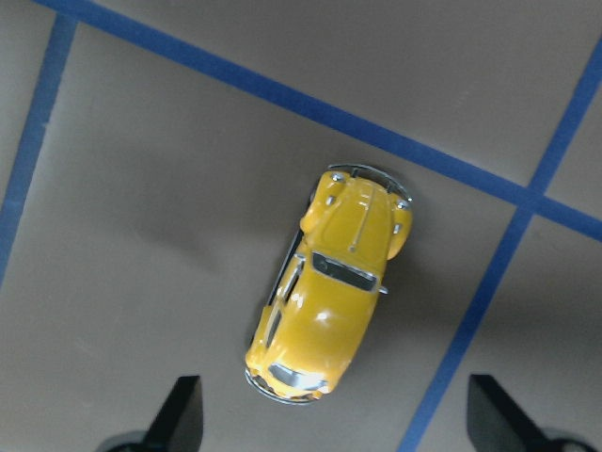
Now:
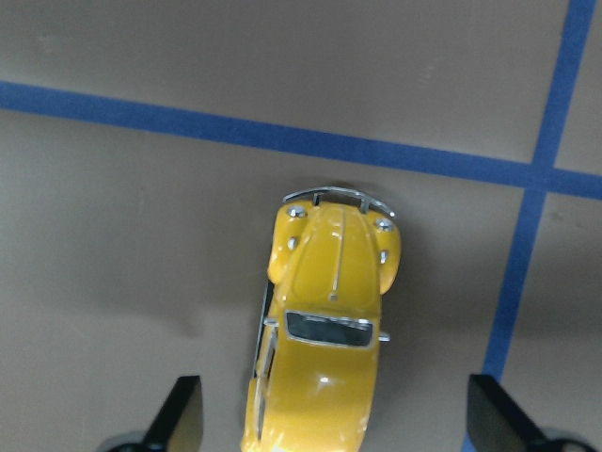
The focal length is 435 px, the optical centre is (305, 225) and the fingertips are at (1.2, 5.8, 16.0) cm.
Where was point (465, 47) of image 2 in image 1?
[496, 83]
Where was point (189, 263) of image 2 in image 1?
[239, 201]
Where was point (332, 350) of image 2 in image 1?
[343, 287]
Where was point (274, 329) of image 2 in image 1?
[301, 262]
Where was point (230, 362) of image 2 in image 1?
[251, 290]
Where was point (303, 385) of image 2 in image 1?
[314, 310]
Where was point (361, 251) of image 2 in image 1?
[380, 221]
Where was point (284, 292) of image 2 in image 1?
[314, 238]
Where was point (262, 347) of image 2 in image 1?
[285, 277]
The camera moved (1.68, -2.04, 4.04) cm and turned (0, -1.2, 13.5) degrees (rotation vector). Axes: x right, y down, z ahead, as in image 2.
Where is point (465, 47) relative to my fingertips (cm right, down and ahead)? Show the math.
In image 1: (496, 83)
Lens distortion: small
Corrected for the turn = (496, 83) rotated by (0, 1.2, -13.5) degrees = (468, 40)
Shift in y = 40 - 47 = -7 px, too small to triangulate
Depth by eye ≈ 17.0 cm
Right of the camera = (x - centre x) * depth / focal length = (465 - 305) * 17.0 / 435 = 6.3 cm
Down from the camera = (y - centre y) * depth / focal length = (47 - 225) * 17.0 / 435 = -7.0 cm
From the fingertips = (right, down, depth) - fingertips = (6.3, -7.0, 17.0) - (1.2, 5.8, 16.0) = (5.1, -12.8, 1.0) cm
Would closing now pinch that exact spot? no
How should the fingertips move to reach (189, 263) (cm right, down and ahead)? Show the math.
In image 1: (239, 201)
Lens distortion: small
Corrected for the turn = (239, 201) rotated by (0, 1.2, -13.5) degrees = (244, 216)
Shift in x = 244 - 189 = 55 px
Pixels from centre = 244 - 305 = -61 px
Depth = (focal length * move right - pixels from centre * move ahead) / shift = (435 * 1.68 - (-61) * 4.04) / 55 = (730.8 - (-246.44)) / 55 = 977.24 / 55 = 17.8 cm
Right of the camera = (x - centre x) * depth / focal length = (189 - 305) * 17.8 / 435 = -4.7 cm
Down from the camera = (y - centre y) * depth / focal length = (263 - 225) * 17.8 / 435 = 1.6 cm
From the fingertips = (right, down, depth) - fingertips = (-4.7, 1.6, 17.8) - (1.2, 5.8, 16.0) = (-5.9, -4.2, 1.8) cm
Would closing now pinch that exact spot? no
